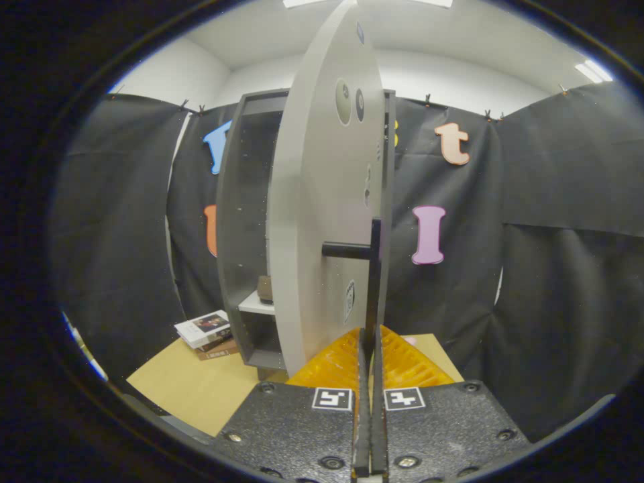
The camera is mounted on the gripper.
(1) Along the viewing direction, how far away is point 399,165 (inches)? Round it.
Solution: The depth of point 399,165 is 38 in.
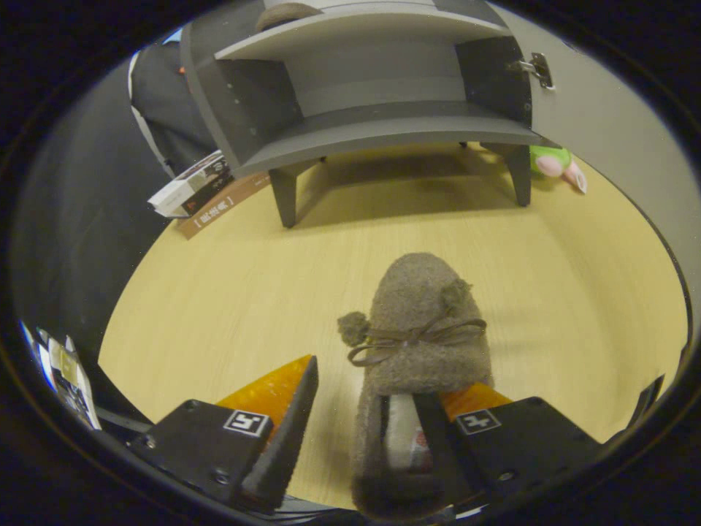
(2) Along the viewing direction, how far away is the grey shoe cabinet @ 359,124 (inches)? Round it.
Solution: The depth of the grey shoe cabinet @ 359,124 is 11 in.
